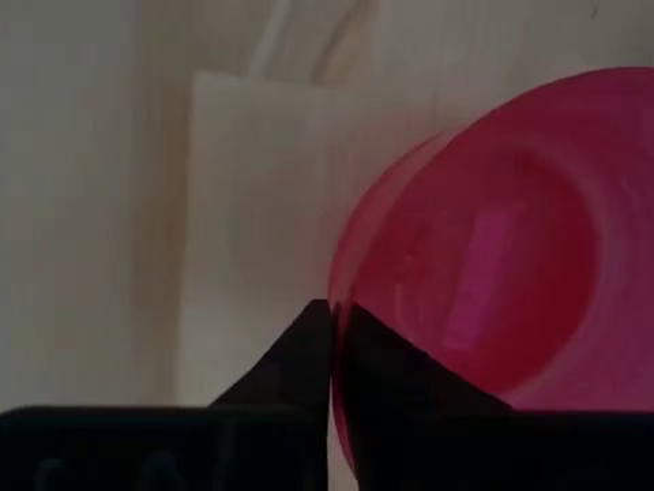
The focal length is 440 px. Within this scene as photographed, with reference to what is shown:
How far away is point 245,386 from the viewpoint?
0.211ft

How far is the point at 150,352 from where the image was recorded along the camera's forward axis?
0.426 feet

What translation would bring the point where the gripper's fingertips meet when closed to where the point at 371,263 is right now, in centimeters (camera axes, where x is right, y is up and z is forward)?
(1.1, 1.4, 2.6)

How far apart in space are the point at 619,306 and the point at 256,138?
12.3cm

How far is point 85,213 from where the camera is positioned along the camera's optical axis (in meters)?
0.116

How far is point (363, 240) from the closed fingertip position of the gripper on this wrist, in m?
0.035

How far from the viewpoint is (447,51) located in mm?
131

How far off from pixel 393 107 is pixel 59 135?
9.2 cm

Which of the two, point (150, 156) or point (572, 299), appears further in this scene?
point (572, 299)

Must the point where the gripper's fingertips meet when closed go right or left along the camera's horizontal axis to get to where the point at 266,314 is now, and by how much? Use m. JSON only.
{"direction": "left", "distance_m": 0.022}

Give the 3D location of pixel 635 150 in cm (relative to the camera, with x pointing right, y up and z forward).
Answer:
(8.5, 2.6, 12.6)

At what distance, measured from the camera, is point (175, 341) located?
0.430 ft

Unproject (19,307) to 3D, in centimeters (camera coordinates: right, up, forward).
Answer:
(-8.6, -1.7, 11.7)

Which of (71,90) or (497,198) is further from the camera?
(497,198)

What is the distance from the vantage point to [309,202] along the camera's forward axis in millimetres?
131

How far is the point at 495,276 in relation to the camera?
0.139 m

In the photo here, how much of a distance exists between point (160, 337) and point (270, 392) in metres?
0.080

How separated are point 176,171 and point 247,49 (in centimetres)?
3.8

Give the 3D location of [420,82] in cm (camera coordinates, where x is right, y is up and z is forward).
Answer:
(2.7, 4.8, 13.1)

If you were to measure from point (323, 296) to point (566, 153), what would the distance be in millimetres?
81

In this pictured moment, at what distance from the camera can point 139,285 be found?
124mm

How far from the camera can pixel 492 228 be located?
0.135 metres

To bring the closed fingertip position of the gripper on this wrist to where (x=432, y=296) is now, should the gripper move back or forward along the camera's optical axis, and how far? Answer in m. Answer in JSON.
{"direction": "forward", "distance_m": 0.028}

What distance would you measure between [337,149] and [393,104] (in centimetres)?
2.1
